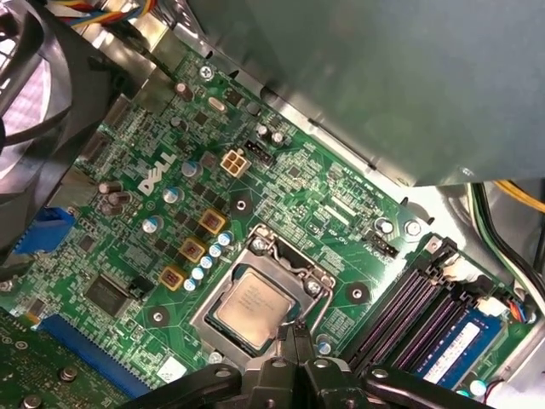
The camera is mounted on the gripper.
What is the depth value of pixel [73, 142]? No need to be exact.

13 centimetres

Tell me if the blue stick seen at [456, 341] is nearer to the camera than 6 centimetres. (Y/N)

N

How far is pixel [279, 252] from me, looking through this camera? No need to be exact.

17 centimetres

